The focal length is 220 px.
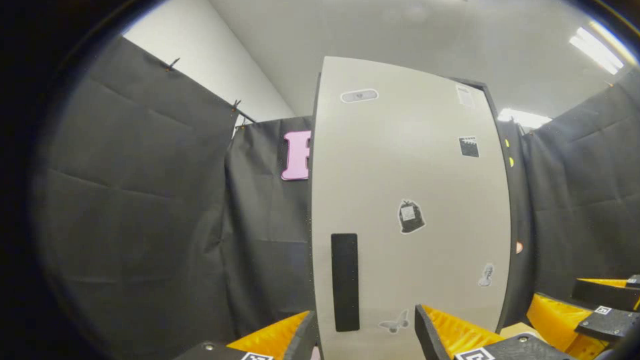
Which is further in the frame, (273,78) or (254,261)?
(273,78)

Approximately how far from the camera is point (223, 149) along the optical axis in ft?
3.997

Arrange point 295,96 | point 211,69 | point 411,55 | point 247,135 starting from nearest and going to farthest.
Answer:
point 247,135, point 211,69, point 411,55, point 295,96

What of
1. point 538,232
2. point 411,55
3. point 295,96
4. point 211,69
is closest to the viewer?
point 538,232

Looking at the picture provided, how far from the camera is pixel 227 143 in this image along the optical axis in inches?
49.42

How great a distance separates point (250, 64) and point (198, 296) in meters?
2.654

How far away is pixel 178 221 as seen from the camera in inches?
32.89

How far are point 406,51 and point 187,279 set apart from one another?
2778 mm

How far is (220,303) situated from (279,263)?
0.431m

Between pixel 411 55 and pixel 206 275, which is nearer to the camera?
pixel 206 275

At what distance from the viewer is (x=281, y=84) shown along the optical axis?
273.6 cm

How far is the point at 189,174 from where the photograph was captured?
3.112 ft

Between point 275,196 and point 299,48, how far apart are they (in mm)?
2015

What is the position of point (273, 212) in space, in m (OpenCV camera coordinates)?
(-0.247, 0.188, 1.085)

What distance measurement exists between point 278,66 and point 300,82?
437 mm

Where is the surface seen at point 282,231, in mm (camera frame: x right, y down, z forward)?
(-194, 287, 1035)

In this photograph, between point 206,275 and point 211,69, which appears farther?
point 211,69

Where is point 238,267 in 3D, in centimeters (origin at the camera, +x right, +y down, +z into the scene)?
(-43.8, 48.9, 96.9)

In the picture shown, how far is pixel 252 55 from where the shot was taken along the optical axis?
2154mm

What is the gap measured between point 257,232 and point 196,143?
2.074ft

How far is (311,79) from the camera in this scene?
8.420 ft

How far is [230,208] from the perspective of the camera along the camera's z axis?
1.108 m

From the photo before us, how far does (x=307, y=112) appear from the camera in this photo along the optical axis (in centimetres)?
337.4
